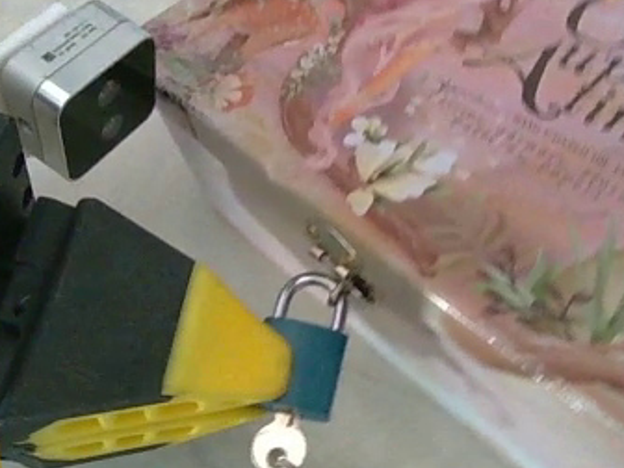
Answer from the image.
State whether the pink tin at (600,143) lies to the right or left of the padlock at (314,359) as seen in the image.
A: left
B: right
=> B
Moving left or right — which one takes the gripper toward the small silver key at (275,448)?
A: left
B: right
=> A
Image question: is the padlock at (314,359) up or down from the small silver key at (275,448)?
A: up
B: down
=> A
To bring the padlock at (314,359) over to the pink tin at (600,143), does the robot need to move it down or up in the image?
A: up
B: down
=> A
